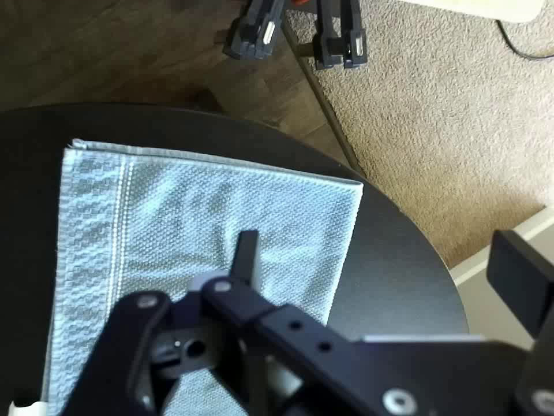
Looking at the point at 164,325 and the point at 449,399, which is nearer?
the point at 449,399

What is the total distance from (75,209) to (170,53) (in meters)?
0.821

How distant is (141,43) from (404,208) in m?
0.984

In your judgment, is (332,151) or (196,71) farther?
(332,151)

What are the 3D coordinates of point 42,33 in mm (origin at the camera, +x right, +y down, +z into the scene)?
(-582, -433, 1086)

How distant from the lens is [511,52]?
1360 millimetres

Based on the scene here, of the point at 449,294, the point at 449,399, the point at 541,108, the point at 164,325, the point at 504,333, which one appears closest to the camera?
the point at 449,399

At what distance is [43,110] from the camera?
42.0 centimetres

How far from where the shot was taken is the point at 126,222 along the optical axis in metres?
0.473

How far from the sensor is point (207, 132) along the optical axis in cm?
46.4

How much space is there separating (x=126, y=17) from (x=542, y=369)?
4.048ft

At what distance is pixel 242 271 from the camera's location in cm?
13.0

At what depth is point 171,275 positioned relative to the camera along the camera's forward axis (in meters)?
0.506

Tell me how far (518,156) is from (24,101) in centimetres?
158.9

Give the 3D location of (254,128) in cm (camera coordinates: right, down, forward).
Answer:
(-2.5, -8.9, 47.5)

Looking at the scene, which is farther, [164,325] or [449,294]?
[449,294]

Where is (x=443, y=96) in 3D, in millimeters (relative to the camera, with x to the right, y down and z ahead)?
(545, -366, 1363)

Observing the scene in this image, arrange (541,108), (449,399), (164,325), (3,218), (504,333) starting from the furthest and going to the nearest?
(541,108) > (504,333) > (3,218) > (164,325) > (449,399)

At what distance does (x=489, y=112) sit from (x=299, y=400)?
5.141ft

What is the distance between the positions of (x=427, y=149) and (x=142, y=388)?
1.458 m

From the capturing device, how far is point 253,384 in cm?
9.8

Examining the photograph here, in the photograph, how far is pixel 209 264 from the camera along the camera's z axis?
513 mm

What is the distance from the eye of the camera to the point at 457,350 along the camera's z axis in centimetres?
9.4
